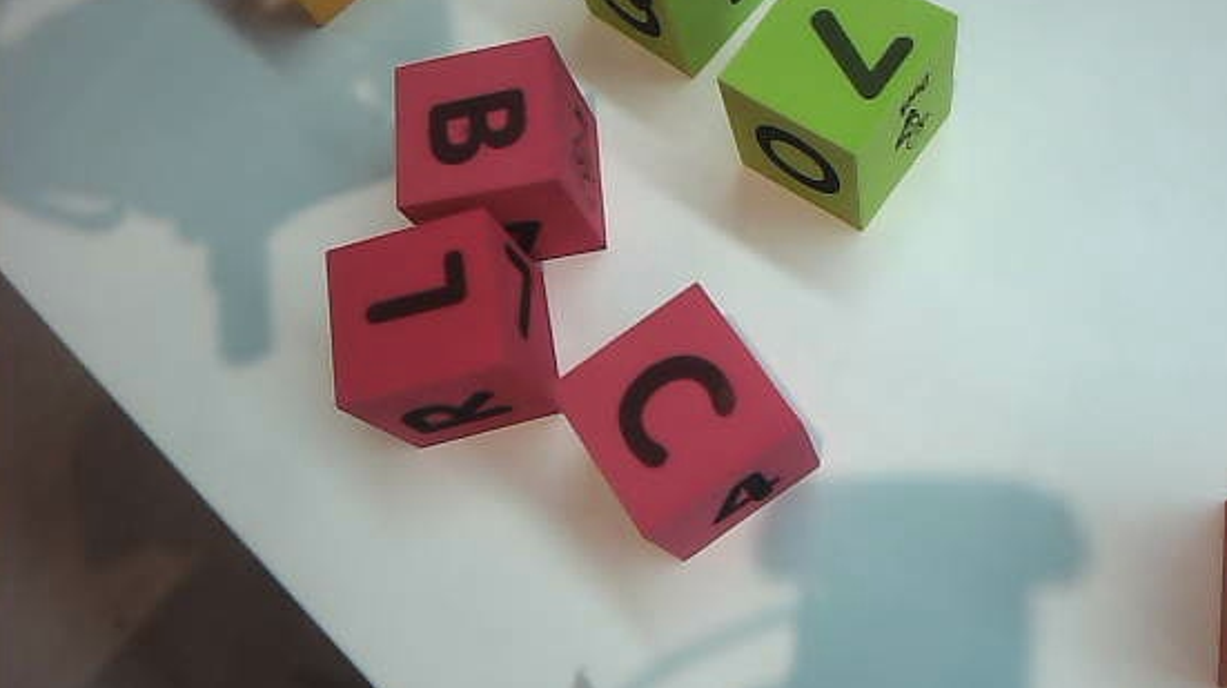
Does the width of the magenta block @ (678, 415) exceed 3 inches? Answer yes or no.
Answer:
No.
Now find how far the magenta block @ (678, 415) is from the lime-green cube @ (836, 92). I need it in inches.
Answer:
4.0
